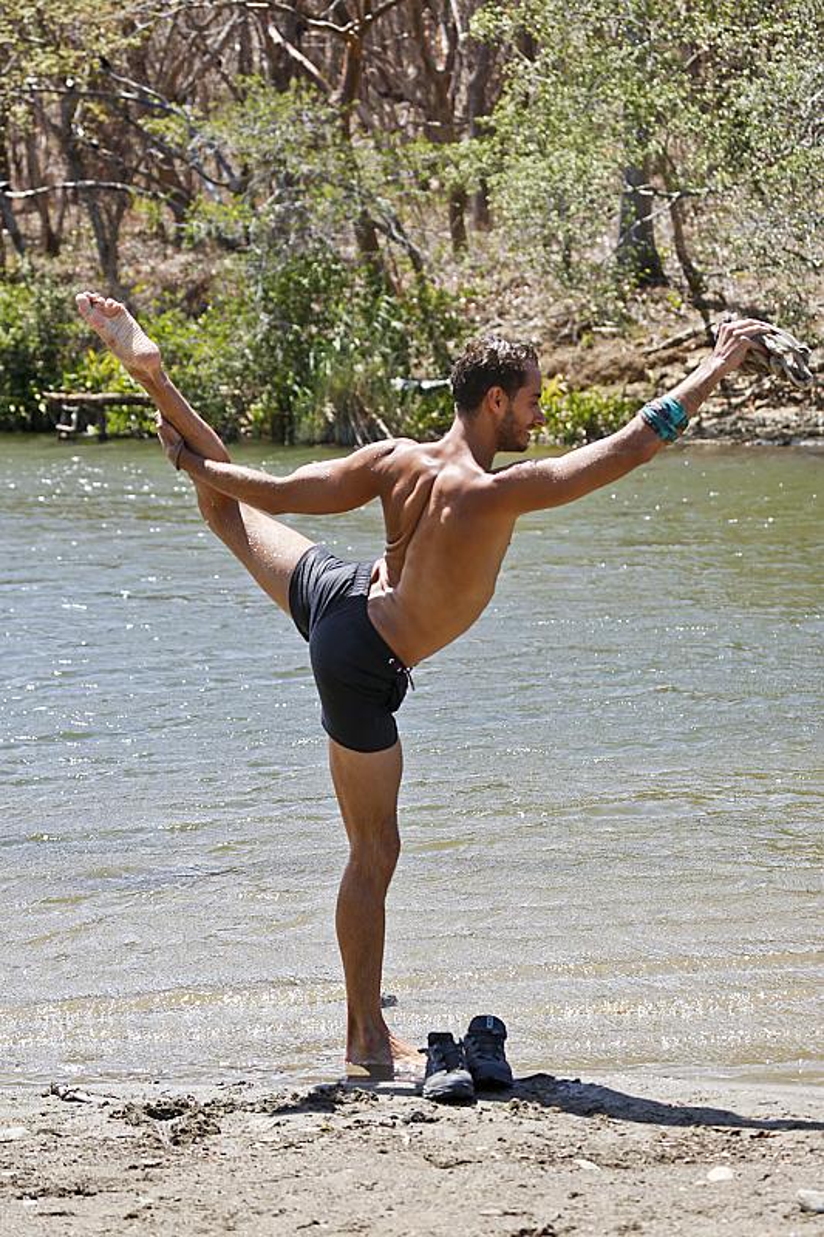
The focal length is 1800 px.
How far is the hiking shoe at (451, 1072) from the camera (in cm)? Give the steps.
Edges: (448, 1032), (448, 1104)
Real span across the line of sight ≈ 18.1 cm
Span in pixels = 1104 − 1032 = 72 px
Depth = focal length × real span / span in pixels = 1800 × 18.1 / 72 = 452.5 cm
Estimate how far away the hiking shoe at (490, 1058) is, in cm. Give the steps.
Edges: (481, 1014), (491, 1091)
Real span across the line of sight ≈ 20.0 cm
Span in pixels = √((491 − 481)² + (1091 − 1014)²) = 78 px
Depth = focal length × real span / span in pixels = 1800 × 20.0 / 78 = 461.5 cm
